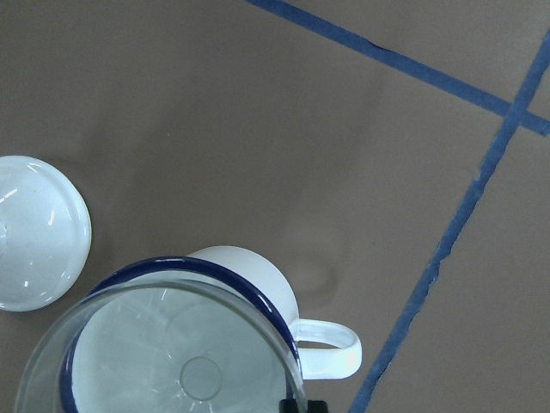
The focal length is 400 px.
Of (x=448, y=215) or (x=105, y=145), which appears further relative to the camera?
(x=105, y=145)

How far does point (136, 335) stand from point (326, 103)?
177 mm

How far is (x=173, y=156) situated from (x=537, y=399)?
28.5 centimetres

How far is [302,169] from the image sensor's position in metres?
0.263

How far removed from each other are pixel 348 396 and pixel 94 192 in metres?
0.222

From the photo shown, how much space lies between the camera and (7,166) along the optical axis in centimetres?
27.0

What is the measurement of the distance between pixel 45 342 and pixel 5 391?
0.536 feet

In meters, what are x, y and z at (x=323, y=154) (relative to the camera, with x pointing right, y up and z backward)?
(0.032, 0.035, -0.261)

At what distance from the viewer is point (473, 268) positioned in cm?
25.3

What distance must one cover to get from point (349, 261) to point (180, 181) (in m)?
0.125

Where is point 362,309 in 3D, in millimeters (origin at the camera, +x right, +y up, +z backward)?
(57, -66, -262)

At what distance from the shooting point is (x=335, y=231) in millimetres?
262

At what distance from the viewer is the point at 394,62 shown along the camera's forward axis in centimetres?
25.4

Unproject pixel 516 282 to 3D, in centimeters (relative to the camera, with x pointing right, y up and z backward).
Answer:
(15.2, -4.7, -25.0)

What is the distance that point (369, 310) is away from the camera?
261 mm

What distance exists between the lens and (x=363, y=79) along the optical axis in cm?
25.7

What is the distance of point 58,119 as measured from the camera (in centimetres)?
28.1

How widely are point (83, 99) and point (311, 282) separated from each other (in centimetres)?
20.2

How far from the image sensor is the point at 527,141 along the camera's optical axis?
0.247 meters

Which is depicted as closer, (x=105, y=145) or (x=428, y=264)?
(x=428, y=264)
